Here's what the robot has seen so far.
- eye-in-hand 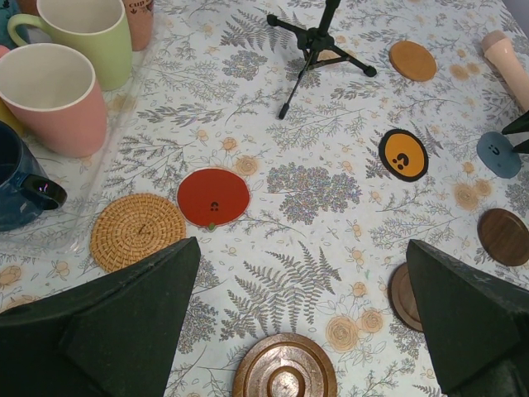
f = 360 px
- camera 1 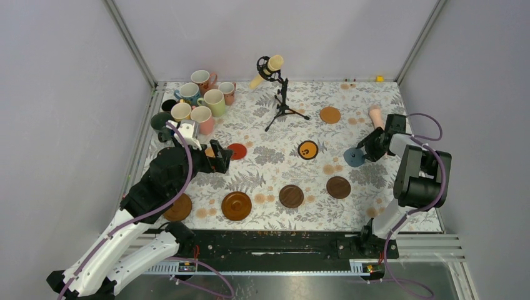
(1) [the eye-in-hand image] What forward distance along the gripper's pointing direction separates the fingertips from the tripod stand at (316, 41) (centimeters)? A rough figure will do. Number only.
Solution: 41
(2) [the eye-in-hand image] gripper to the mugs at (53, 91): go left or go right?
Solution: left
